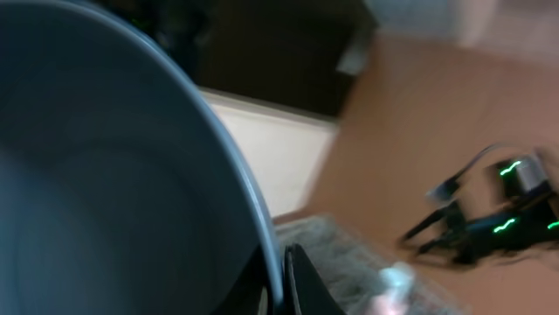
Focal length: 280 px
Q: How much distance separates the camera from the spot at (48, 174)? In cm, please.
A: 13.6 centimeters.
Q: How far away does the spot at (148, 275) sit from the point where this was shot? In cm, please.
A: 13.2 centimeters.
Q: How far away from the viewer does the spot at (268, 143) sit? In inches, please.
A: 31.8 inches.
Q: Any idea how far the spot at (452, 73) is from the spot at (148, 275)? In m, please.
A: 0.989 meters.
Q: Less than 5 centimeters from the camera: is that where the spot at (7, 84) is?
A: No.
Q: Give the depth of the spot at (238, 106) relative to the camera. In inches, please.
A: 26.3 inches.
